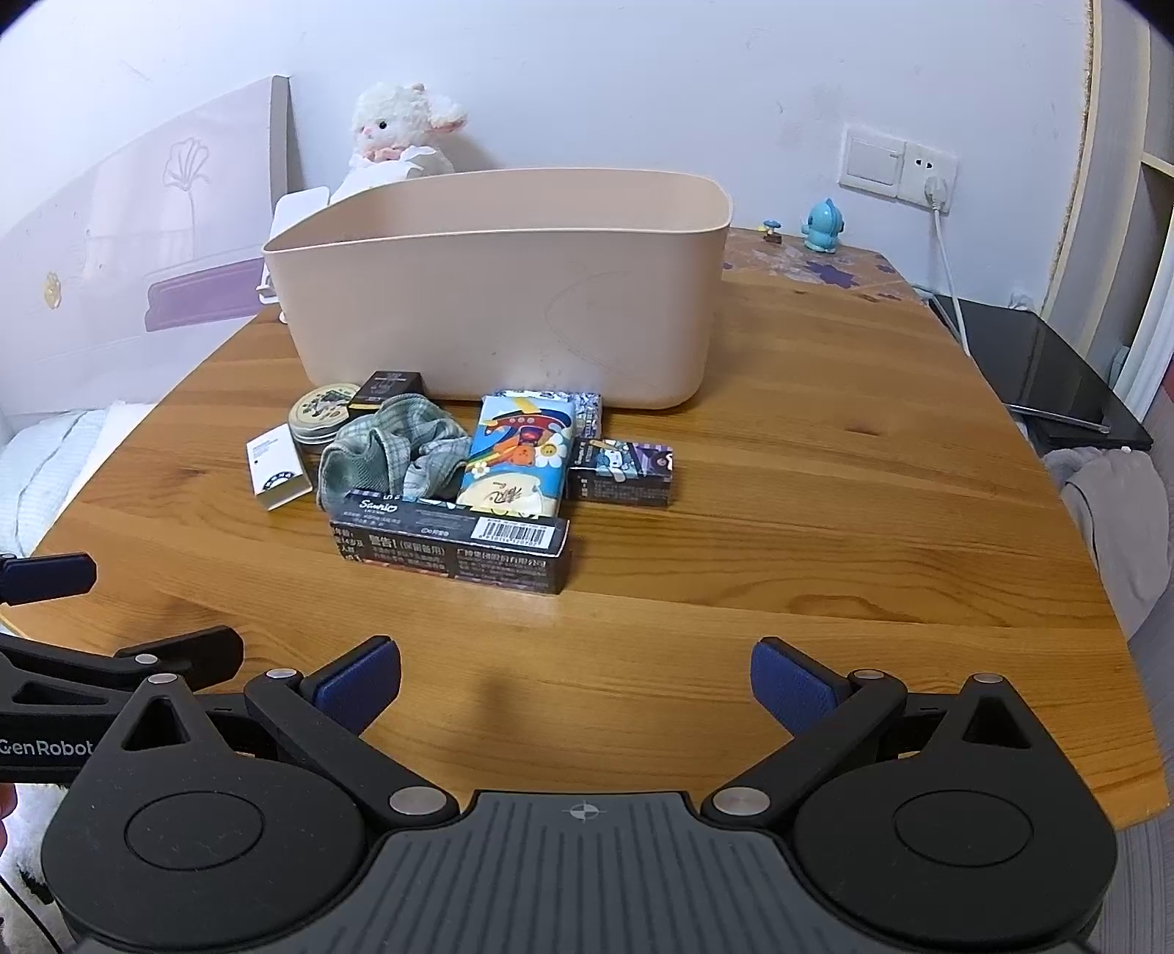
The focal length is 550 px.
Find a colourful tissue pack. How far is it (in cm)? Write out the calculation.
Location: (515, 472)
Opposite edges: (471, 444), (566, 463)
Span in the image = √((566 − 471)² + (463 − 444)²) = 97 px
Actual span ≈ 4.8 cm
Distance from the camera = focal length × actual span ÷ span in the image = 550 × 4.8 ÷ 97 = 27.2 cm
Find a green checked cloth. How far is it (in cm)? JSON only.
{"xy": [409, 448], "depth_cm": 26.3}
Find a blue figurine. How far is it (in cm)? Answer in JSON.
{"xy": [825, 223], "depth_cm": 56.4}
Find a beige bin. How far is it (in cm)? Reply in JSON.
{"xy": [548, 279], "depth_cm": 26.0}
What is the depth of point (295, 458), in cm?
28.9
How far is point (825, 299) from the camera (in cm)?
48.0
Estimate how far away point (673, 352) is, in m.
0.292
